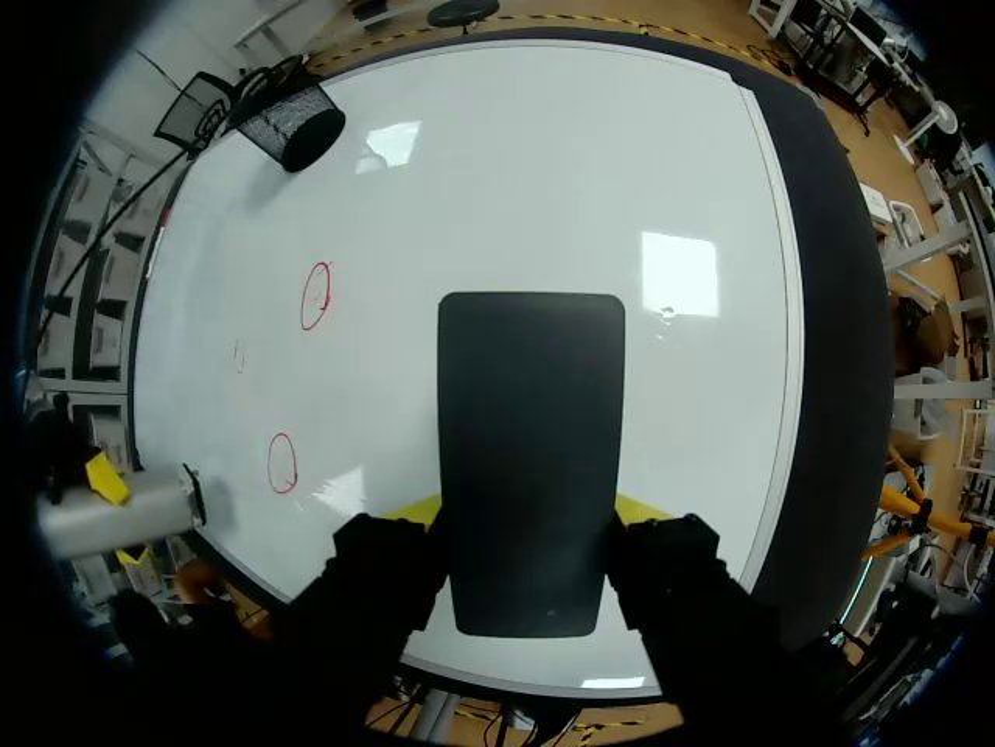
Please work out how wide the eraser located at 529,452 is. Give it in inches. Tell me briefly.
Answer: The span of the eraser located at 529,452 from edge to edge is 1.9in.
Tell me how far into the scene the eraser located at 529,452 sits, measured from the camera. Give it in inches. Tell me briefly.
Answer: The z-distance from the camera to the eraser located at 529,452 is 3.3in.
